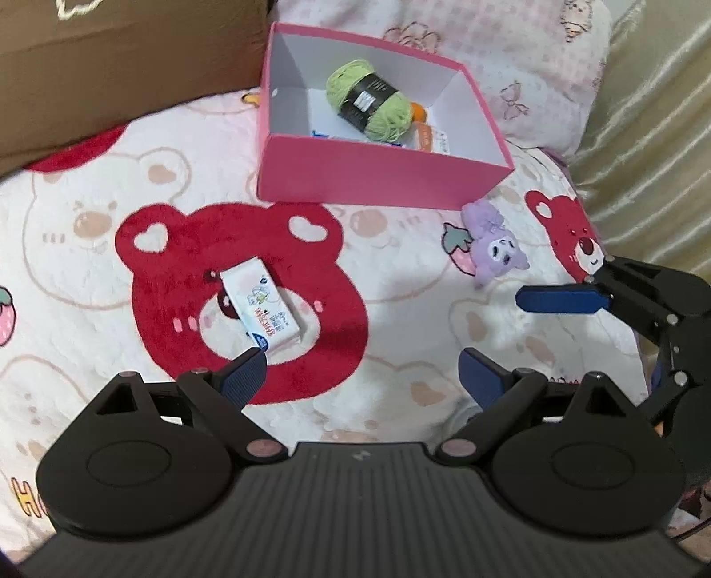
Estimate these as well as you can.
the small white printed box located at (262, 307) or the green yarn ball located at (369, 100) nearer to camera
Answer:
Comparing how far the small white printed box located at (262, 307) and the green yarn ball located at (369, 100) are from the camera, the nearer is the small white printed box.
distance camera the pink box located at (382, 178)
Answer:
From the lens, the pink box located at (382, 178) is about 337 mm away.
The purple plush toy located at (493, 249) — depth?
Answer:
The z-distance from the camera to the purple plush toy located at (493, 249) is 389 mm.
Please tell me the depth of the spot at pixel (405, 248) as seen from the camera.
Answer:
The distance from the camera to the spot at pixel (405, 248) is 387 mm.
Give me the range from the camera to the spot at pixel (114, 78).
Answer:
Seen from the camera, the spot at pixel (114, 78) lies at a depth of 254 mm.
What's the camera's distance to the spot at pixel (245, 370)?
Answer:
In this image, the depth of the spot at pixel (245, 370) is roughly 113 mm.
